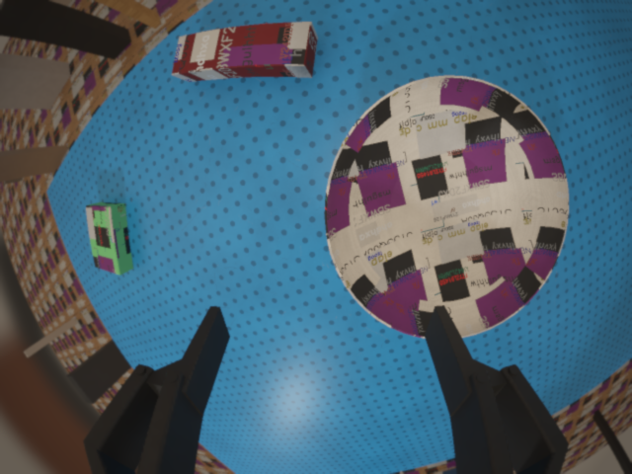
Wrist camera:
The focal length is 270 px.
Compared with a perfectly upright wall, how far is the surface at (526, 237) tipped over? 45°.
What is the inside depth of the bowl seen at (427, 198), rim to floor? 0.042 meters.
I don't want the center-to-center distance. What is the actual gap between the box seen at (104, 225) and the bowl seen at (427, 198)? 0.202 meters.
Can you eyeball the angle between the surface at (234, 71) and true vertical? 1°.
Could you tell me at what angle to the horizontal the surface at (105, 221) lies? 0°.
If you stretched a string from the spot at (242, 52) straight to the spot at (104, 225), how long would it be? 0.199 meters.
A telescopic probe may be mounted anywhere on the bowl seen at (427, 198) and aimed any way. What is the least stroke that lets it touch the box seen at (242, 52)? 0.053 meters.
